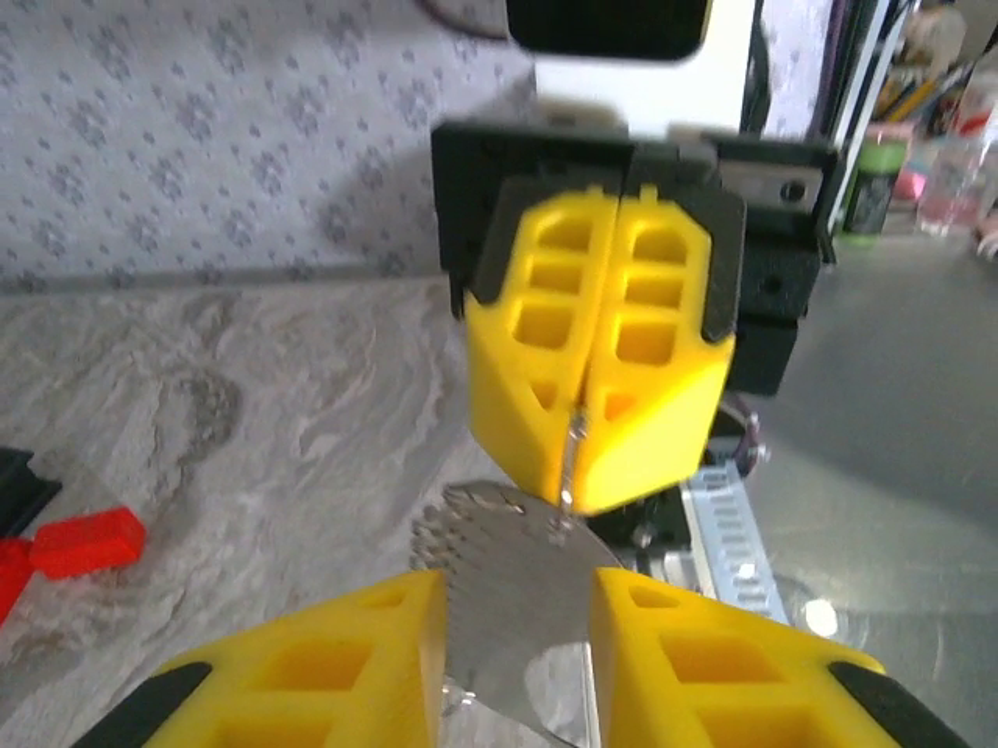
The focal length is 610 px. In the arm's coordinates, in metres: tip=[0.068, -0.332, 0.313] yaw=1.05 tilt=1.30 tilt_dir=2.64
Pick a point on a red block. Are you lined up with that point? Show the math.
Red block: at (86, 541)
Where the gripper would land if lowered straight down: (526, 696)
Offset right in the picture ≈ -0.309 m
Offset up in the picture ≈ 0.187 m
Picture right, in the arm's axes = (cos(yaw), sin(yaw)) = (cos(1.05), sin(1.05)) = (0.498, 0.867)
Picture up, in the arm's axes = (-sin(yaw), cos(yaw)) = (-0.867, 0.498)
Move = offset right × picture right + offset up × picture up = -0.309 × (0.498, 0.867) + 0.187 × (-0.867, 0.498) = (-0.316, -0.175) m
Target = tip + move = (0.068, -0.332) + (-0.316, -0.175) = (-0.248, -0.507) m
Length of the move = √((-0.316)² + (-0.175)²) = 0.361 m
Lined up (within 0.02 m)? 0.361 ≥ 0.02, so no
